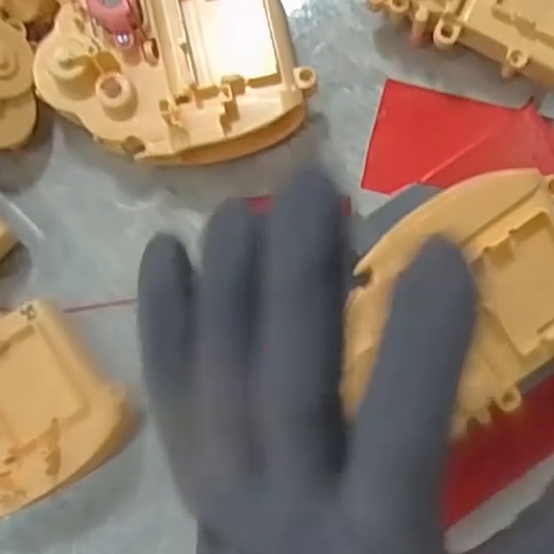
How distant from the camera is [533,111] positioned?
0.291 meters

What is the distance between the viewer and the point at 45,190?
0.320 metres

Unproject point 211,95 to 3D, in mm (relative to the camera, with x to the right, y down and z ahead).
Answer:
(-23, -68, 282)

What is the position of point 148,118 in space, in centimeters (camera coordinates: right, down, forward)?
(-4.7, -5.9, 28.7)

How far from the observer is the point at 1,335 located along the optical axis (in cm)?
29.2

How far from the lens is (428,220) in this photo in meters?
0.233

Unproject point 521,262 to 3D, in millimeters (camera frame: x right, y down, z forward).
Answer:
(83, -5, 229)

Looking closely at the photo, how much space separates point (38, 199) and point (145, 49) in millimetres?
82

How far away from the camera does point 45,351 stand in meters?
0.287

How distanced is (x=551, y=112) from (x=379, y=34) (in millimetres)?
80

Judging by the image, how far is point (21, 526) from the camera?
1.022 feet

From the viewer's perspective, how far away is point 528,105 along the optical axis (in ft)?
0.955

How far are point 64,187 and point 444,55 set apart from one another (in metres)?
0.170

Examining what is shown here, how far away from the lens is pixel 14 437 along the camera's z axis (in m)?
0.278

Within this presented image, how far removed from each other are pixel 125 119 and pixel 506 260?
0.511 feet

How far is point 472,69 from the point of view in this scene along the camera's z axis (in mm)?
296

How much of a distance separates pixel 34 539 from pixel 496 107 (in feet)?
0.891
